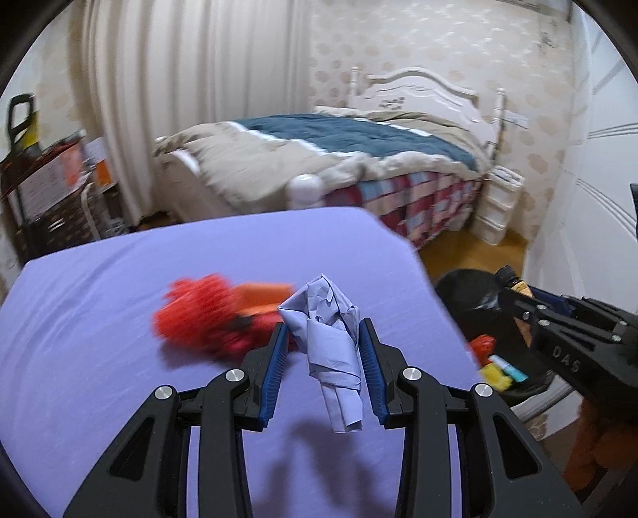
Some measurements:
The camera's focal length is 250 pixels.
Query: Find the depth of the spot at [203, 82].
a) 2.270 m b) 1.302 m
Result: b) 1.302 m
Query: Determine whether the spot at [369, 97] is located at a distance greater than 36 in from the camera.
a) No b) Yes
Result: b) Yes
